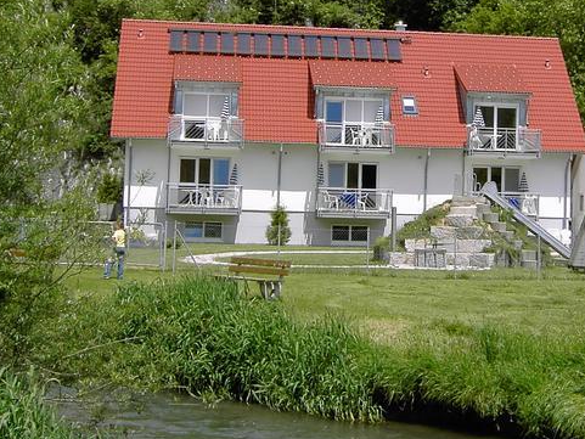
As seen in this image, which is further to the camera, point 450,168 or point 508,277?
point 450,168

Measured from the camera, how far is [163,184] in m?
42.1

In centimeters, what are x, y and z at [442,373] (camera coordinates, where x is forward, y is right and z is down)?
(1651, 213, 220)

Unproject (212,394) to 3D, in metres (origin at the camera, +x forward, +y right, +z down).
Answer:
(16.65, -1.11, 2.45)

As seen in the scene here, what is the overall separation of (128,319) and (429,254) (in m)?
17.9

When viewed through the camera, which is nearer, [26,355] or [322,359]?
[26,355]

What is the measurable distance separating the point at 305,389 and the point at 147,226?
80.4 feet

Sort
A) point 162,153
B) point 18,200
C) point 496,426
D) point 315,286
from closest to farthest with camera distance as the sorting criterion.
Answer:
point 18,200 < point 496,426 < point 315,286 < point 162,153

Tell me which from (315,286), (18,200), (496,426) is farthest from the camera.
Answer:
(315,286)

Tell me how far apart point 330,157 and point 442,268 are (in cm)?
1164

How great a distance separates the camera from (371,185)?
4340 centimetres

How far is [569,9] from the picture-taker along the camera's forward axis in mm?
51153

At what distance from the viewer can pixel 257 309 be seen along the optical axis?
62.7 feet

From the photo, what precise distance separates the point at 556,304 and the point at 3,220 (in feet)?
47.3

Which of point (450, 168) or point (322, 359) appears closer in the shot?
point (322, 359)

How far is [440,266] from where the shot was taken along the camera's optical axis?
32.2m

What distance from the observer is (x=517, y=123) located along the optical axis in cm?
4312

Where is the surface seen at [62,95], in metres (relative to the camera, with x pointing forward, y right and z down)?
(11.45, -2.22, -1.21)

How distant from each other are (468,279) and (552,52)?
66.7 feet

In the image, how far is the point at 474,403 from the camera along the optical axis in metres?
16.0

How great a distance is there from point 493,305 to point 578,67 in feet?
103

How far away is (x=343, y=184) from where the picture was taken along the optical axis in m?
43.0

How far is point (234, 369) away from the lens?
59.1 ft
